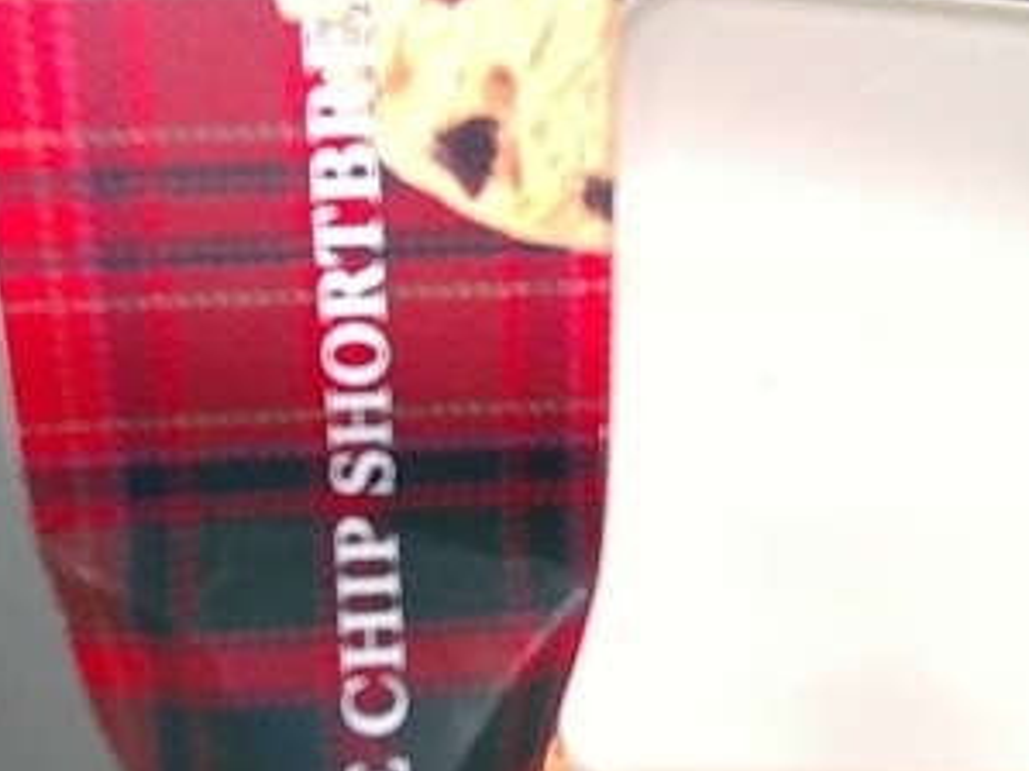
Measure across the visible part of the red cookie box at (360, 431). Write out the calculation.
Actual size ~ 3.7 cm
Edge pixels: (12, 431), (603, 431)
Apparent size = 603 - 12 = 591 px
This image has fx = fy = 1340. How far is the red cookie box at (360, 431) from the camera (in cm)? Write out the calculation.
Distance = focal length * actual size / apparent size = 1340 * 3.7 / 591 = 8.4 cm
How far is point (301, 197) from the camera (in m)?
0.083
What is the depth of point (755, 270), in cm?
43.2
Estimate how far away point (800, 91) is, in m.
0.431
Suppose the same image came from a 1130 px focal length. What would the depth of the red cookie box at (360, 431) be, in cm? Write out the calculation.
Distance = focal length * actual size / apparent size = 1130 * 3.7 / 591 = 7.1 cm
